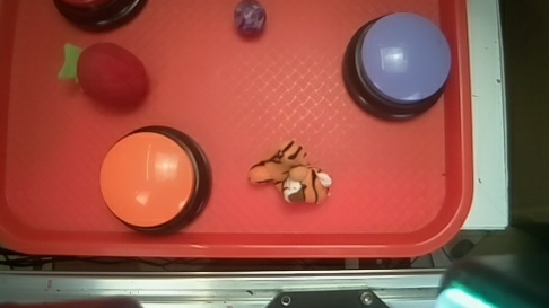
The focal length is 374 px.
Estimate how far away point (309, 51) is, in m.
0.311
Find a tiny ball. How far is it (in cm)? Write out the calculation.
Position in the image: (250, 17)
Opposite edges: (234, 18), (265, 18)
Size in pixels = 265 - 234 = 31 px
Actual size ≈ 2.5 cm
Depth = focal length * actual size / size in pixels = 374 * 2.5 / 31 = 30.2 cm
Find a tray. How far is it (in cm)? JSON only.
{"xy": [458, 113], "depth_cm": 30.0}
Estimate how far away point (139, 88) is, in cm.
28.4
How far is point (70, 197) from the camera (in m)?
0.301
